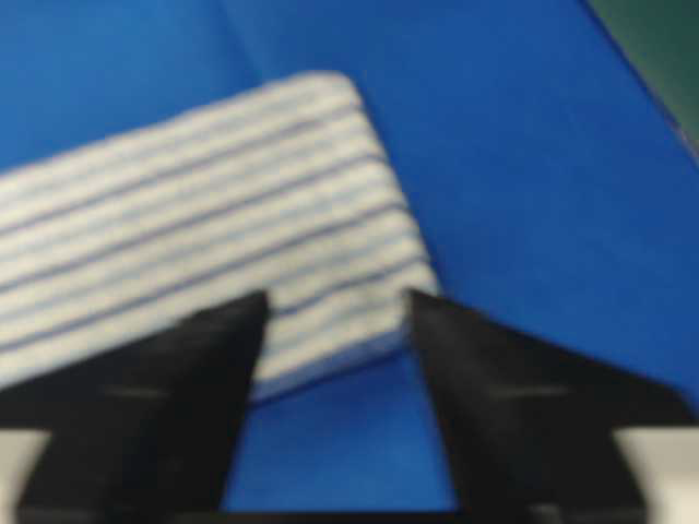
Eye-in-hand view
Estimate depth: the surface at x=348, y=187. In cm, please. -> Roughly 33.2 centimetres.
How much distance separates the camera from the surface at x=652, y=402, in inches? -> It's about 3.2 inches away.
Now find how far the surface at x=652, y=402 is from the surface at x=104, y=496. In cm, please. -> It's about 6.3 centimetres.
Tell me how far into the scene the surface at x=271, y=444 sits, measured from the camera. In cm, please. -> Somewhere near 28.4 centimetres.
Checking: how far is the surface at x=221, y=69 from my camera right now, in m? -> About 0.371 metres.
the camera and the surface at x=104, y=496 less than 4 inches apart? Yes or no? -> Yes
